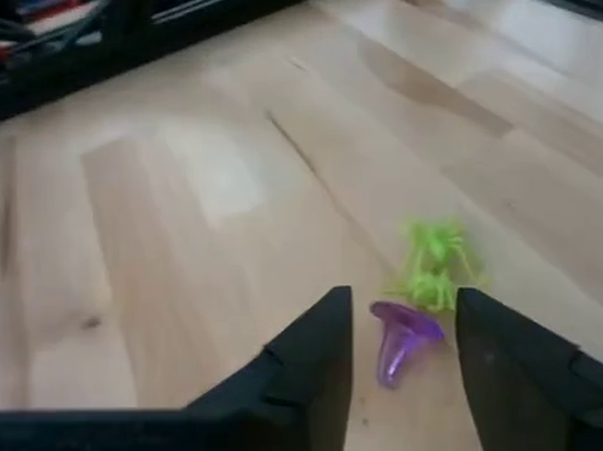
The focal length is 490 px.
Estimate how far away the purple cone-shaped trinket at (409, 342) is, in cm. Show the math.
Actual size ~ 1.9 cm
Endpoints: (380, 345), (442, 339)
Apparent size = sqrt((442 - 380)**2 + (345 - 339)**2) = 62 px
Distance from the camera = focal length * actual size / apparent size = 490 * 1.9 / 62 = 15.0 cm
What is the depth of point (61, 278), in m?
0.196
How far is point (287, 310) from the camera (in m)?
0.166
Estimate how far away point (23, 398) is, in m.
0.159
